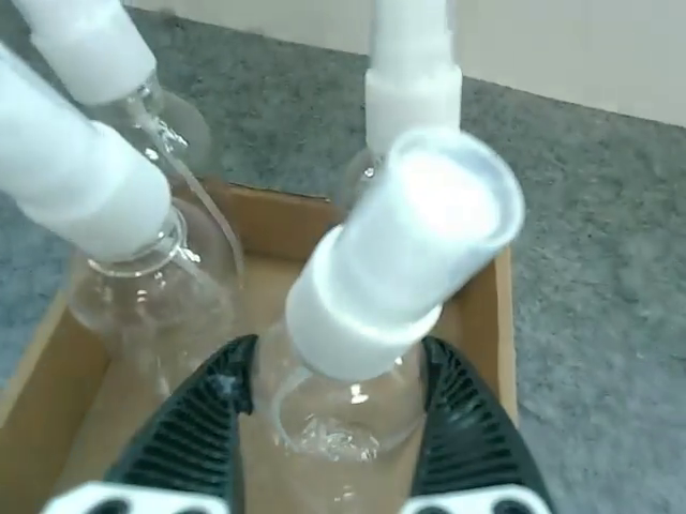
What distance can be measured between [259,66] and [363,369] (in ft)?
0.867

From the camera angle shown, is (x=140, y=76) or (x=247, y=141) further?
(x=247, y=141)

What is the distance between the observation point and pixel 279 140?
269 millimetres

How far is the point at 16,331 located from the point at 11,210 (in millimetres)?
68

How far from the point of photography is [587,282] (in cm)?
22.8

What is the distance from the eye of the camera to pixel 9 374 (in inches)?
7.42

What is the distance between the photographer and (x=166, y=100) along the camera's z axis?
0.137 meters

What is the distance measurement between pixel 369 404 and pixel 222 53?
279 mm

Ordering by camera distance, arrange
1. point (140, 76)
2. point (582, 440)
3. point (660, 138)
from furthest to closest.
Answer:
point (660, 138) > point (582, 440) > point (140, 76)

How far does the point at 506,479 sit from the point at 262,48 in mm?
306

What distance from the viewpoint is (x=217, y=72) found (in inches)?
11.80

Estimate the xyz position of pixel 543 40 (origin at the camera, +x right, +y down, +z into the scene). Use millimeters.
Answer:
(109, -125, 279)

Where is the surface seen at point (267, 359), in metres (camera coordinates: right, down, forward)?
(-0.019, 0.022, 0.104)

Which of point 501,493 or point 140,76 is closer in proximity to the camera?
point 501,493

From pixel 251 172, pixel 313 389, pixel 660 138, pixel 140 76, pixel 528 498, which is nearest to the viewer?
pixel 528 498

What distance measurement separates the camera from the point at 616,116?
0.297m

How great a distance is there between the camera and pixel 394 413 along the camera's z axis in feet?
0.343

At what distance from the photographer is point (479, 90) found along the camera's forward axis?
0.993ft

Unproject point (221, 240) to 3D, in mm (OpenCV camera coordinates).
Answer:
(-37, -5, 132)

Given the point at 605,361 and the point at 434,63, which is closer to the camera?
the point at 434,63

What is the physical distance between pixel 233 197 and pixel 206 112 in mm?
106

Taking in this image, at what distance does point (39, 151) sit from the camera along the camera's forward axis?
74mm

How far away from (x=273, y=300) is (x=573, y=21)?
0.730 ft
